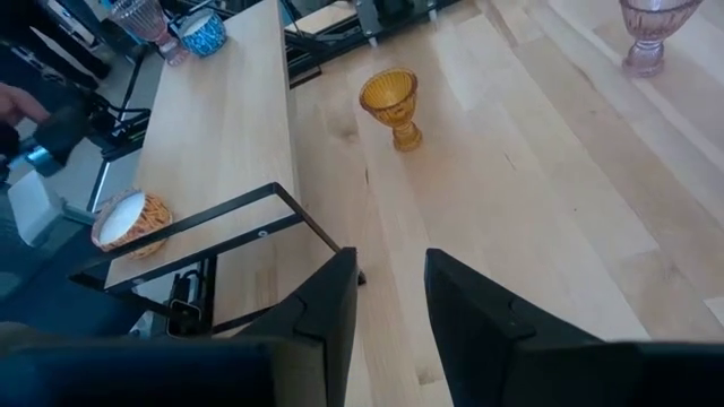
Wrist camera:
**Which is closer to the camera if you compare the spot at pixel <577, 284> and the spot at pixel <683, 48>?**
The spot at pixel <577, 284>

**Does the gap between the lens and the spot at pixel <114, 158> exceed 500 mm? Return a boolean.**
True

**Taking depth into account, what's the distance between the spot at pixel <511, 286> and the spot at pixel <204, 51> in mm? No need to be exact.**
480 mm

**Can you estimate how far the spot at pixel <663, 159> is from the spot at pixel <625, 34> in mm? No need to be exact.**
194 mm

